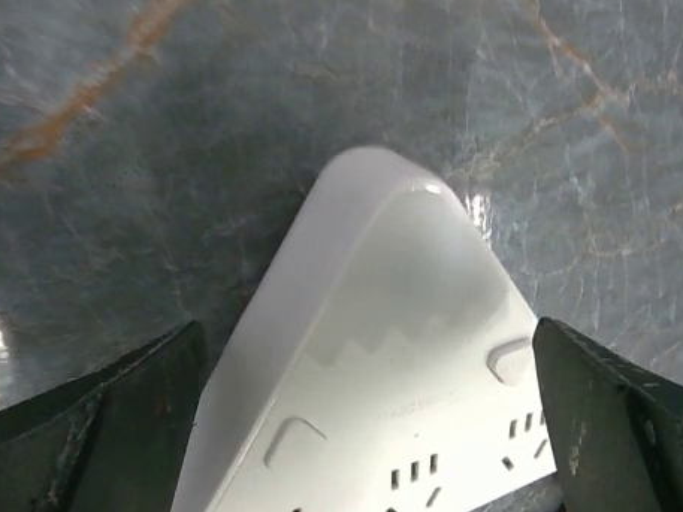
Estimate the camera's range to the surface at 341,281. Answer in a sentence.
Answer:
The surface at 341,281 sits about 131 mm away.
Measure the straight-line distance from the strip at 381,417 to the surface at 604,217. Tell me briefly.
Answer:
Roughly 131 mm in a straight line.
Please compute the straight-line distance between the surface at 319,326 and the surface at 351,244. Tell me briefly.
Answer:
~20 mm
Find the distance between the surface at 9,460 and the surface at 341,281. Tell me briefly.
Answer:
Just about 75 mm.
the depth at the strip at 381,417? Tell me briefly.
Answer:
Somewhere near 152 mm.
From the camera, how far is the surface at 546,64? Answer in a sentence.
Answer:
The surface at 546,64 sits about 198 mm away.
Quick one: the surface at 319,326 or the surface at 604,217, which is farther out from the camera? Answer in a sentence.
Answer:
That would be the surface at 604,217.
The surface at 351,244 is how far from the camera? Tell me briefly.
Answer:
Maybe 130 mm.
